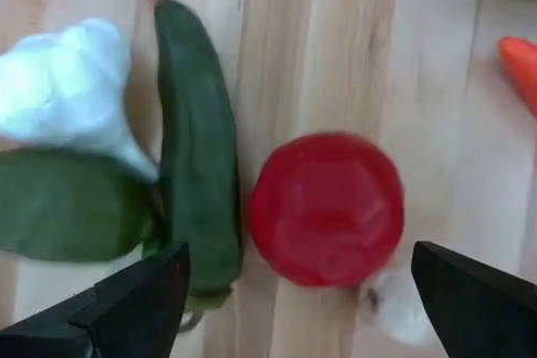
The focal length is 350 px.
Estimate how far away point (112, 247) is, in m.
0.142
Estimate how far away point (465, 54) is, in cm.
18.5
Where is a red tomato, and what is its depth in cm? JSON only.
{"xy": [325, 208], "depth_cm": 12.6}
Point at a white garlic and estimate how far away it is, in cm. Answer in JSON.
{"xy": [65, 80], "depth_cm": 12.6}
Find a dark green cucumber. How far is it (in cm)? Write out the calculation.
Pixel: (199, 152)
Edge pixels: (159, 167), (237, 163)
Span in pixels = √((237 − 159)² + (167 − 163)²) = 78 px
Actual span ≈ 3.3 cm
Depth = focal length × actual span ÷ span in pixels = 350 × 3.3 ÷ 78 = 14.8 cm
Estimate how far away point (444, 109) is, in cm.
18.5
